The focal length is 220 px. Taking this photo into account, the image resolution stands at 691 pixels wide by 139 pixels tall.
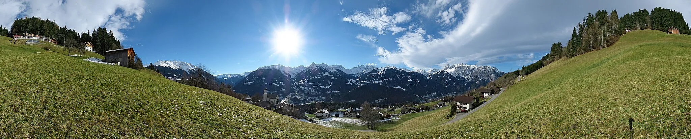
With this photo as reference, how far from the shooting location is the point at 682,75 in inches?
891

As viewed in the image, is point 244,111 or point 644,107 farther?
point 244,111

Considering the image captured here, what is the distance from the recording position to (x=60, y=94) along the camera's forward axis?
16.8m

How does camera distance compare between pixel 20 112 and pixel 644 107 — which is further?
pixel 644 107

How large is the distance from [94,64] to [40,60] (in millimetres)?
4686

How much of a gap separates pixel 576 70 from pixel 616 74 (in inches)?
999

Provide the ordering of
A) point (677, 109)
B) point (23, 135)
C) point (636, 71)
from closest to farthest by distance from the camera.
point (23, 135), point (677, 109), point (636, 71)

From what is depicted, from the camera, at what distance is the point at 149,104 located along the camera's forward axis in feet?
64.9

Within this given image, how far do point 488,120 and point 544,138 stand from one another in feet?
30.3

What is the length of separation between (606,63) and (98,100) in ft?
238

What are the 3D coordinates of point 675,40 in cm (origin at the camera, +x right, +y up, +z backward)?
(10329, 912, -6888)

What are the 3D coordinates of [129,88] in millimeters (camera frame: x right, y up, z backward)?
(-22744, -2003, -23156)

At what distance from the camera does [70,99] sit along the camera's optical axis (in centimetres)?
1641

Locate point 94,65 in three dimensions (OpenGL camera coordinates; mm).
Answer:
(-33528, 473, -29453)

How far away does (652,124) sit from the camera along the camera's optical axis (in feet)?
46.8

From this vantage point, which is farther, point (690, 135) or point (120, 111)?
point (120, 111)

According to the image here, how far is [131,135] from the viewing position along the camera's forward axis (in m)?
13.7

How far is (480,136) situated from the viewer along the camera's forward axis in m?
19.5

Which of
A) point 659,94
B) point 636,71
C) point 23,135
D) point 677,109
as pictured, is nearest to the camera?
point 23,135

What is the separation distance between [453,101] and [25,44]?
154 meters

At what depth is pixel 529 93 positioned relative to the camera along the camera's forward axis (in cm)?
4112

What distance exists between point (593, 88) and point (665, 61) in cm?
1388

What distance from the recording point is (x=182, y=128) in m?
16.7
